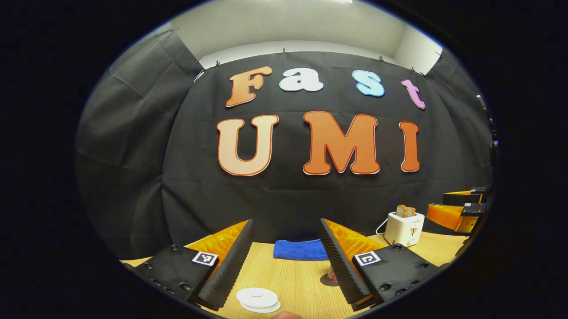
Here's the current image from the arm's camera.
Estimate the camera's range to the surface at (289, 147). 61.0 centimetres
The surface at (272, 194) — depth? 60.3 centimetres
The surface at (379, 126) — depth? 55.3 centimetres
What distance separates the surface at (376, 144) from the camera? 54.7 centimetres
Roughly how far is the surface at (208, 223) from the surface at (289, 147) in the actual scene? 60.6 centimetres
depth of the surface at (208, 223) 59.8 centimetres
Would you say the surface at (301, 131) sits under 100 centimetres away from the camera? True or false? true
